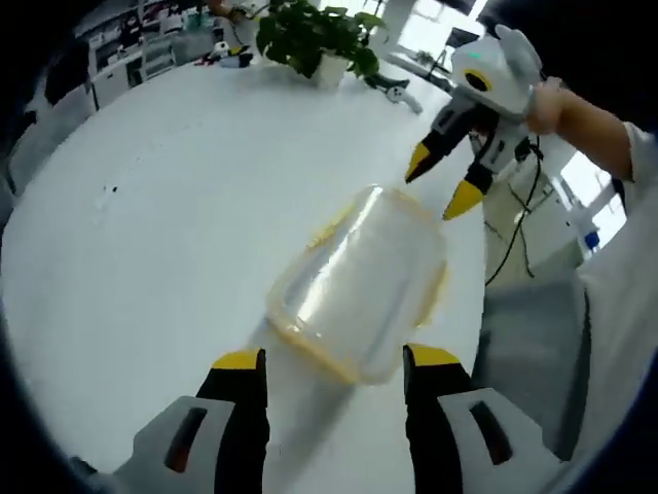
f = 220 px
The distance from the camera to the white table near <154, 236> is 20 centimetres.
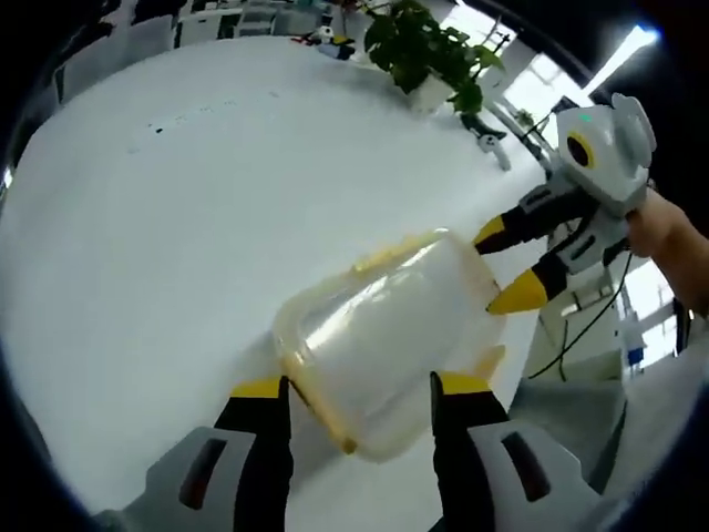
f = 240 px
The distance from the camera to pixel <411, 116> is 46 centimetres.
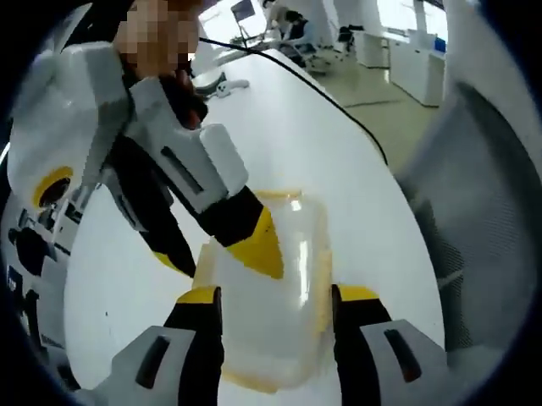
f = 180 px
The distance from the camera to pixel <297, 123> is 36 centimetres.
